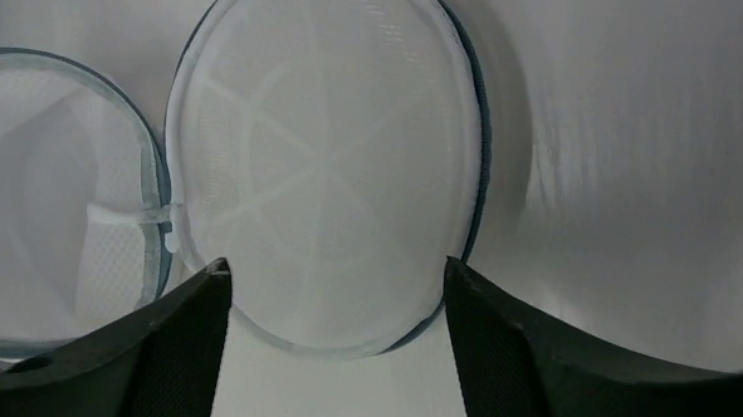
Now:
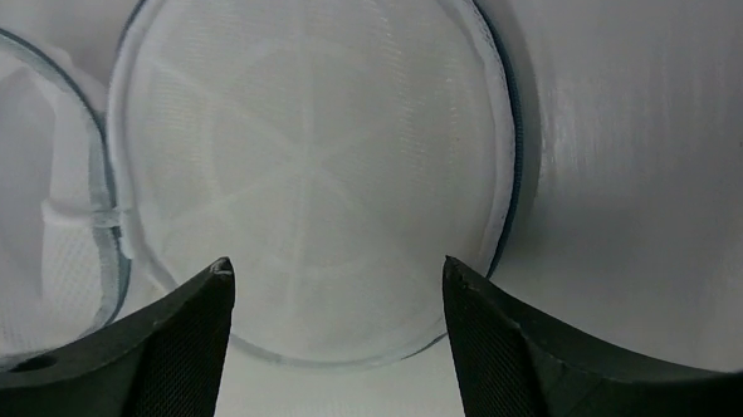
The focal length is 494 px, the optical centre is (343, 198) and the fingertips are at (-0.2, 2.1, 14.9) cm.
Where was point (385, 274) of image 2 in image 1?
[385, 265]
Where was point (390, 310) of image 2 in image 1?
[387, 299]
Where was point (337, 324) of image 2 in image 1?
[344, 313]
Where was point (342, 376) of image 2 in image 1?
[347, 364]
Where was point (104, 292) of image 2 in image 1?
[145, 283]
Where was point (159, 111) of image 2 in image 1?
[207, 121]
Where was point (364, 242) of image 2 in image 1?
[368, 236]
